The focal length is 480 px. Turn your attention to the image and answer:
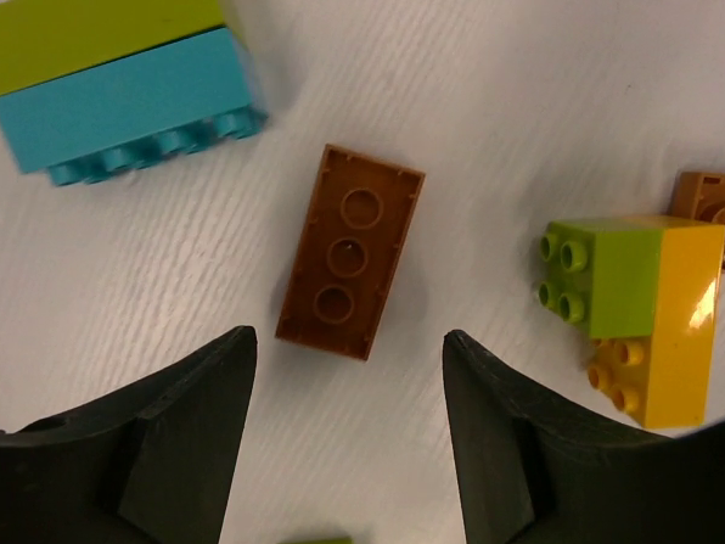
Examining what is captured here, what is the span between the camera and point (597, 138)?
0.511 feet

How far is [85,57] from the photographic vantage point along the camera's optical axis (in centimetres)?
11.5

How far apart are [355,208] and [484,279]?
5.2 centimetres

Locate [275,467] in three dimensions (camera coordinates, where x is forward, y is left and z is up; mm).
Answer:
(176, 33, -74)

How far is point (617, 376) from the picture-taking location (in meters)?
0.16

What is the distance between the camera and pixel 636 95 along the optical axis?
0.503ft

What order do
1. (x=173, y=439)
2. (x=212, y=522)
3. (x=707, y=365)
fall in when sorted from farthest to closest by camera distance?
1. (x=707, y=365)
2. (x=212, y=522)
3. (x=173, y=439)

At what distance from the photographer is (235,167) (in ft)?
0.50

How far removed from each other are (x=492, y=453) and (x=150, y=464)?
6.2cm

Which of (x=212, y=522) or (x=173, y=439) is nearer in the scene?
(x=173, y=439)

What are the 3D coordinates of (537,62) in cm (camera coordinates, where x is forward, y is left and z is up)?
(15.0, -5.5, 6.6)

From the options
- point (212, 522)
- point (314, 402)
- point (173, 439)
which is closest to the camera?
point (173, 439)

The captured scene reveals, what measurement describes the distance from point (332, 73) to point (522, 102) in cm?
6.1

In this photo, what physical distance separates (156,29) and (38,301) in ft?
0.33

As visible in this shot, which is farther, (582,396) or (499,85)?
(582,396)

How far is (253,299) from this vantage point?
16.2 cm

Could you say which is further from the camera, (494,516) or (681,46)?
(681,46)

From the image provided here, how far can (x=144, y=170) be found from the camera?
0.498ft

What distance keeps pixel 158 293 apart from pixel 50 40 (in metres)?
0.08

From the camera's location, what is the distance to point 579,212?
0.528 feet

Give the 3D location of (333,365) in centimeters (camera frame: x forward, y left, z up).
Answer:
(16.9, 1.0, -3.3)

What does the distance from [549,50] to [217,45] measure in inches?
3.96

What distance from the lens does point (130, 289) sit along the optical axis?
6.28 inches
